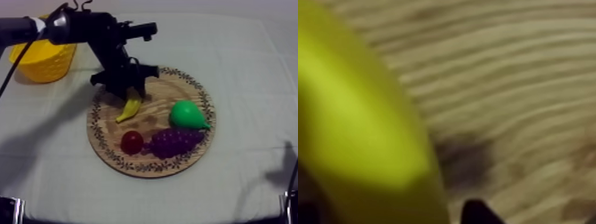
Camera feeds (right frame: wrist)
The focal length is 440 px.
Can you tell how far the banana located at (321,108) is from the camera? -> I'd estimate 9 centimetres.
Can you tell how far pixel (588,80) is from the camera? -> I'd estimate 17 centimetres.
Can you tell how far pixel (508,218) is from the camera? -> I'd estimate 18 centimetres.
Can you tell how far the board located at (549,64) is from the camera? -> I'd estimate 16 centimetres.
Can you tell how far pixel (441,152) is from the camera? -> I'd estimate 15 centimetres.
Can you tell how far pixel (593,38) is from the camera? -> I'd estimate 16 centimetres.
